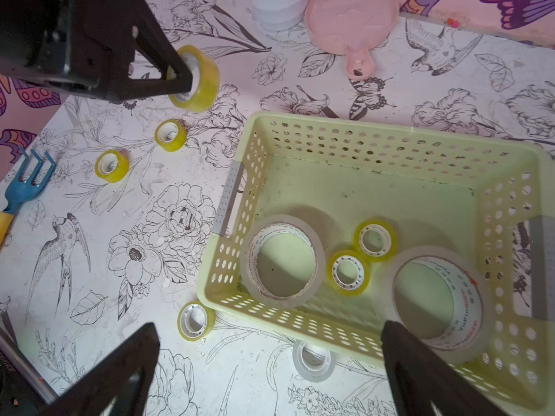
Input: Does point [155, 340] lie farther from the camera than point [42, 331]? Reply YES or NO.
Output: NO
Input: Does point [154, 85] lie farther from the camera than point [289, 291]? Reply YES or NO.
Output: NO
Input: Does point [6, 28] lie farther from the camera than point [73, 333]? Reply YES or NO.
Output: NO
